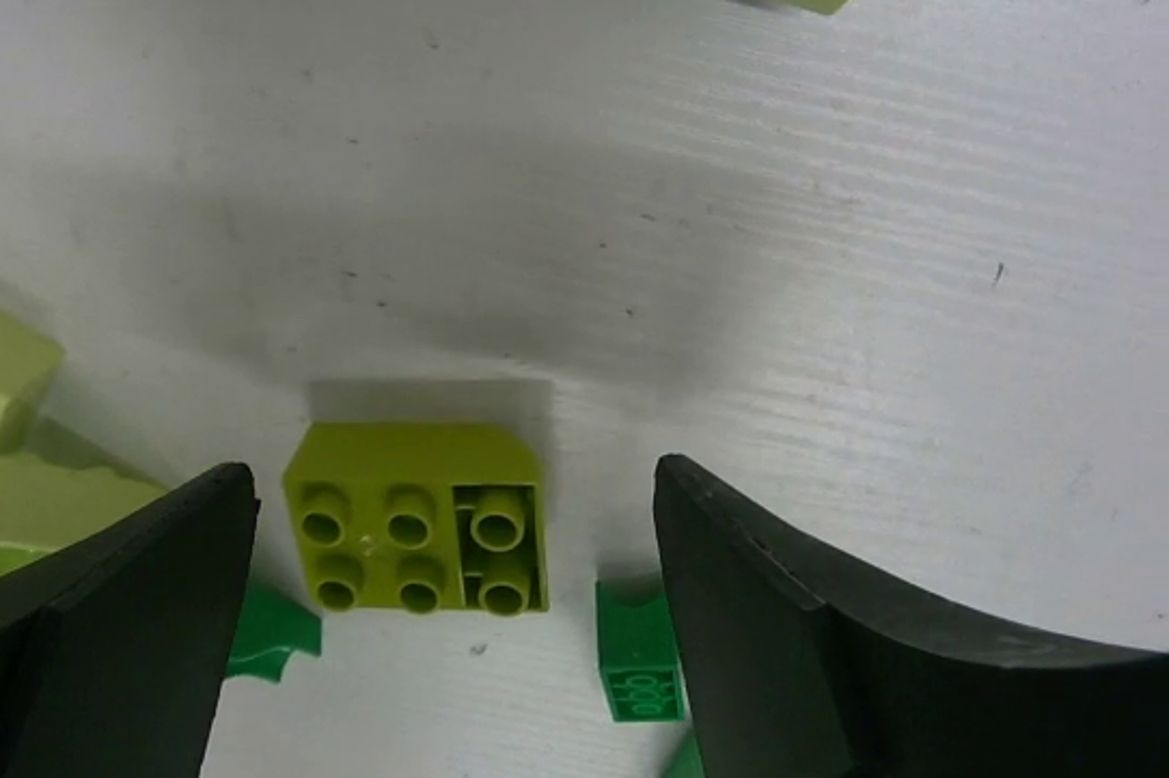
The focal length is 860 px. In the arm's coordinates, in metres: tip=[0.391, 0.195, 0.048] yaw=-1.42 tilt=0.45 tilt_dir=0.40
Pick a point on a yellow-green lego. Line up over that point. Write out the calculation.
Yellow-green lego: pixel (419, 520)
Where the gripper would land: (454, 470)
Offset right in the image ≈ -0.007 m
Offset up in the image ≈ -0.010 m
Image right, in the arm's axes = (cos(yaw), sin(yaw)) = (cos(-1.42), sin(-1.42)) = (0.150, -0.989)
Image up, in the arm's axes = (-sin(yaw), cos(yaw)) = (0.989, 0.150)
Move = offset right × image right + offset up × image up = -0.007 × (0.150, -0.989) + (-0.010) × (0.989, 0.150) = (-0.011, 0.005) m
Target = tip + move = (0.391, 0.195) + (-0.011, 0.005) = (0.380, 0.200) m
Length of the move = √((-0.011)² + 0.005²) = 0.012 m
Already lined up (within 0.02 m)? 0.012 < 0.02, so yes
